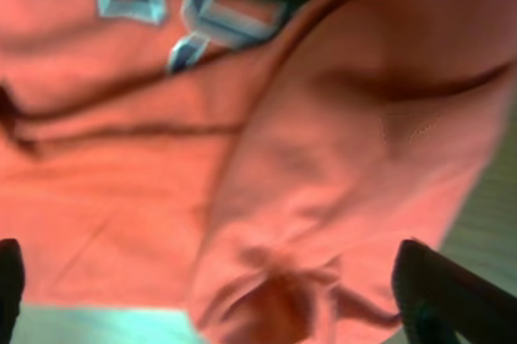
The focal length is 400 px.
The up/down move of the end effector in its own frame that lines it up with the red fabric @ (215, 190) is 3 centimetres down.
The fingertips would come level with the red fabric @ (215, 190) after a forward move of 8 centimetres.
